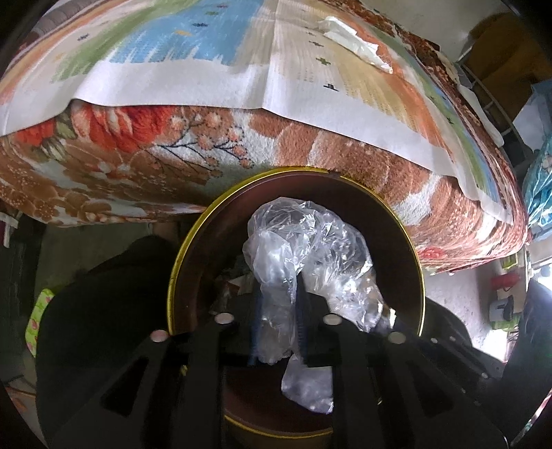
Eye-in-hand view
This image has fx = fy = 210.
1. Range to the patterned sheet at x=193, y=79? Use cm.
Around 11.9 cm.
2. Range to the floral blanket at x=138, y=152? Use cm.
Around 14.5 cm.
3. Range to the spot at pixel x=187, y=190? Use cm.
Around 21.0 cm.
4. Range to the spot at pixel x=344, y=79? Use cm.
Around 16.3 cm.
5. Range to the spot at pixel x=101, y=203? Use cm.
Around 29.6 cm.
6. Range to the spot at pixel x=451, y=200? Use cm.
Around 22.0 cm.
